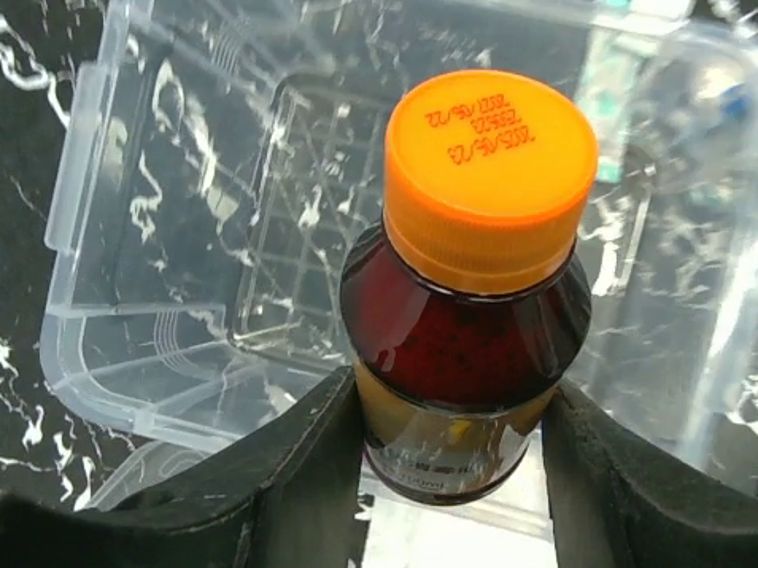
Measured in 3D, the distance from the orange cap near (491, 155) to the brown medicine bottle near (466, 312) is 2.3 centimetres.
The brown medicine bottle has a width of 4.1 centimetres.
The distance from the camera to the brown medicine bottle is 8.9 centimetres.
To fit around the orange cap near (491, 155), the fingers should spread 2.6 centimetres.
